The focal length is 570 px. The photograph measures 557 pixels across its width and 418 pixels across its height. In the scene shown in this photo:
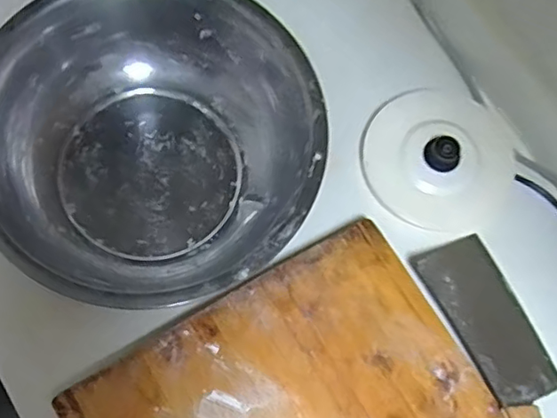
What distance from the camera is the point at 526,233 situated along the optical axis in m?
0.62

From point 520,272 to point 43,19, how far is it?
524 millimetres

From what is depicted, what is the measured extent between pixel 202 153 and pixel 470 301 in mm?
303

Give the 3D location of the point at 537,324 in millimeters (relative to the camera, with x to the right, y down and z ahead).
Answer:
(251, 119, 596)

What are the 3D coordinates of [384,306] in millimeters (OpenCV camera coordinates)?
(98, 97, 556)

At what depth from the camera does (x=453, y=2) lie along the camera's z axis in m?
0.69

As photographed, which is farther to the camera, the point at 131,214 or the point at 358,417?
the point at 131,214

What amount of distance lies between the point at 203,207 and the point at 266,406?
0.21m

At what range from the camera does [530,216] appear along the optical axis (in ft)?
2.06

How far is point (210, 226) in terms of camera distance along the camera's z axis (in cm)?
58.2

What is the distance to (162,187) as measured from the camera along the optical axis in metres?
0.59

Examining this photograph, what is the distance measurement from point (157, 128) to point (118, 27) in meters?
0.10

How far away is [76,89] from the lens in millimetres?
599

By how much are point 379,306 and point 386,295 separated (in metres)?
0.01

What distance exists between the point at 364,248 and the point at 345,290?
46mm

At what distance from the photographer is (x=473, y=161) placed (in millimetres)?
629

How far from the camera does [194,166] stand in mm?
605

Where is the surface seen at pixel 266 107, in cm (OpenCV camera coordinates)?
(-1.6, -9.3, 58.7)

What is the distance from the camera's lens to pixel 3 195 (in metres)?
0.50
